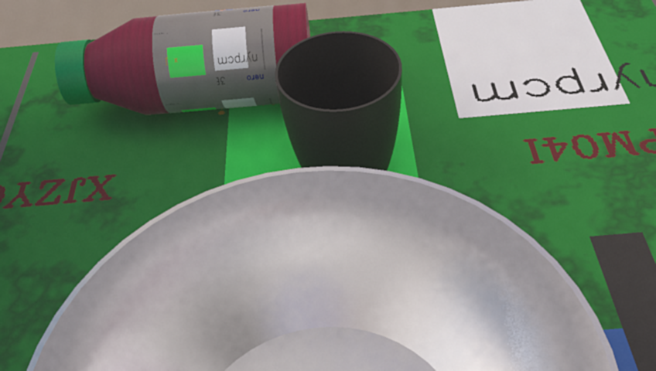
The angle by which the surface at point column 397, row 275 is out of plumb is 44 degrees.
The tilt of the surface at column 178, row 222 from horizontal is 83 degrees.
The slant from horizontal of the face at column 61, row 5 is 90 degrees.
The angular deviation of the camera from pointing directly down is 43 degrees.
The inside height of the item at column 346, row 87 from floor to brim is 45 mm.
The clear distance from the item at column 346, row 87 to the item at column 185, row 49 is 6 mm.
